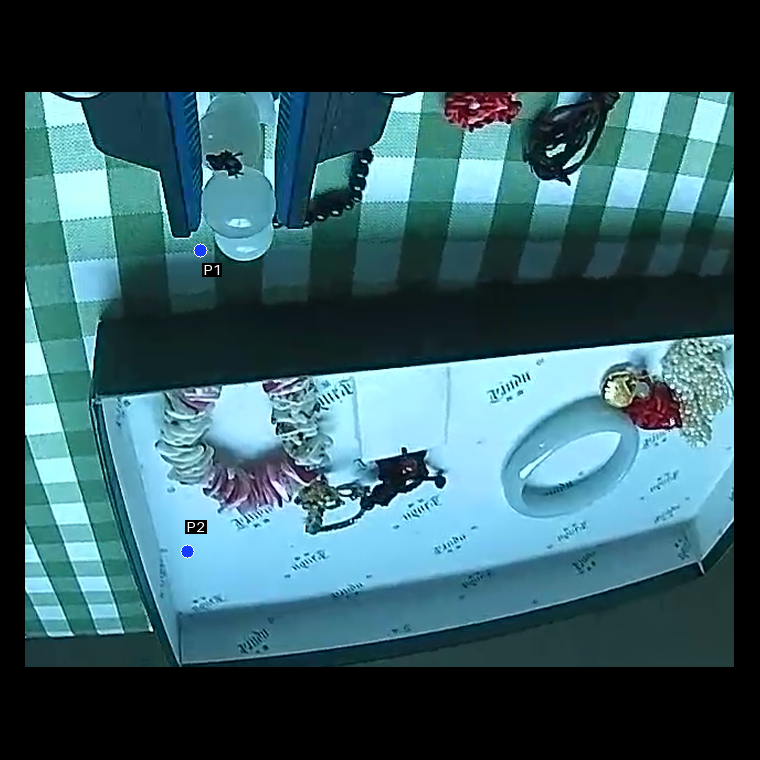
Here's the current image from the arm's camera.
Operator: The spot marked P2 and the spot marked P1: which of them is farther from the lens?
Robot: the spot marked P2
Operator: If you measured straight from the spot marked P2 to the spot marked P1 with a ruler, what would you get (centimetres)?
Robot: approximately 15.6 cm
